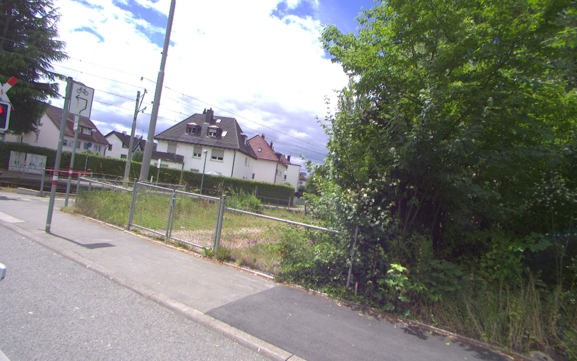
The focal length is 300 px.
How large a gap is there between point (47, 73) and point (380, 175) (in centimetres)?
2706

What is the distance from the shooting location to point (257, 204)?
1489 centimetres

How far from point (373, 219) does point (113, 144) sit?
76.9 meters

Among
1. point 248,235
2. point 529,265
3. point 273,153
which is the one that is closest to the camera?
point 529,265

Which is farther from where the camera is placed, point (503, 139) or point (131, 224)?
point (131, 224)

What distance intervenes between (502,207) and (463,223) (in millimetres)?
990

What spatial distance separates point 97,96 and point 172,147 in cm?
3697

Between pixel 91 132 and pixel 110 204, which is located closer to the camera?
pixel 110 204

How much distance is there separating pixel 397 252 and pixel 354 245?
61 cm

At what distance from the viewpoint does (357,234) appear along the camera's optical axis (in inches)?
188

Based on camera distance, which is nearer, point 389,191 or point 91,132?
point 389,191

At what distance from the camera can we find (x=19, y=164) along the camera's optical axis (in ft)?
71.7

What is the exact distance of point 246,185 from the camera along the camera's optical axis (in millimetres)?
32253

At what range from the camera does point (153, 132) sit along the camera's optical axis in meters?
13.5

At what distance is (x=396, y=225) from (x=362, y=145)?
147 cm

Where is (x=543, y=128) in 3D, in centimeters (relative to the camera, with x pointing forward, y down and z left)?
(432, -71, -365)

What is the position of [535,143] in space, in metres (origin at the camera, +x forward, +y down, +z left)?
(4.29, -0.50, -3.50)

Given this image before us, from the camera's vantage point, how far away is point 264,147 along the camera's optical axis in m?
56.9

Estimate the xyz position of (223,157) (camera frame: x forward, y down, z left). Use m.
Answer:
(40.83, -2.92, 8.63)

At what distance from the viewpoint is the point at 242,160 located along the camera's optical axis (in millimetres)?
43677

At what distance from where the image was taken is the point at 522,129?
14.8ft

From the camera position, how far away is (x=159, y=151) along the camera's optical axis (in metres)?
42.0

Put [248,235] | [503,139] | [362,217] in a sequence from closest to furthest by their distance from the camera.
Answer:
[362,217], [503,139], [248,235]
